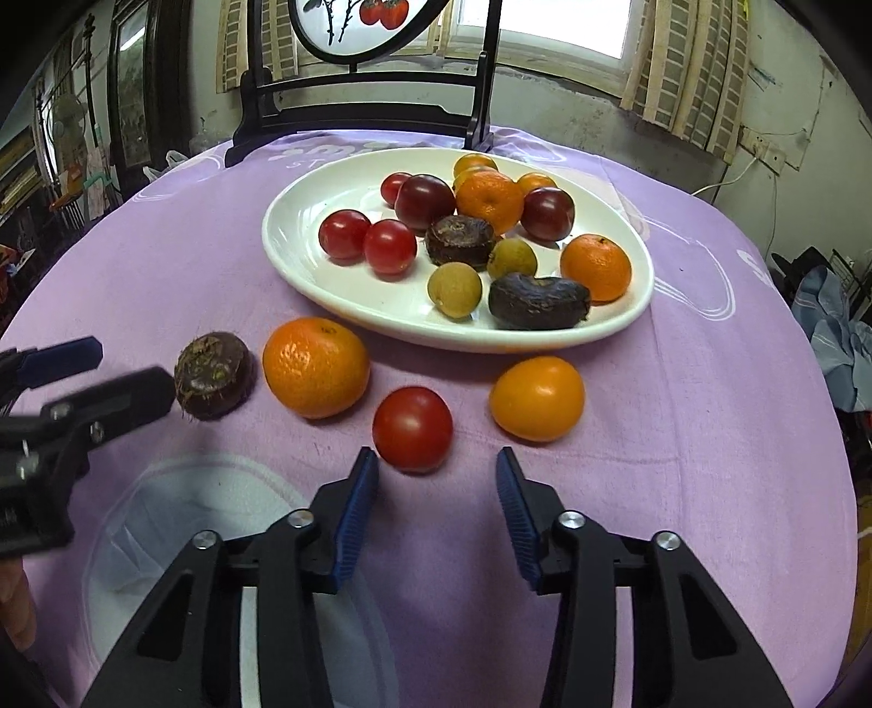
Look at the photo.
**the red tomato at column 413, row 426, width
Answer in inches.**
1.1 inches.

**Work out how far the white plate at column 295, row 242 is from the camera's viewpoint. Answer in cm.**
18.3 centimetres.

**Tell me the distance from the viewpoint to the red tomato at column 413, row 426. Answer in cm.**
11.2 centimetres.

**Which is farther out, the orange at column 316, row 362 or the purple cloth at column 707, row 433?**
The purple cloth.

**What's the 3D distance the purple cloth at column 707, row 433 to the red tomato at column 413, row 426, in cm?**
15.9 centimetres.

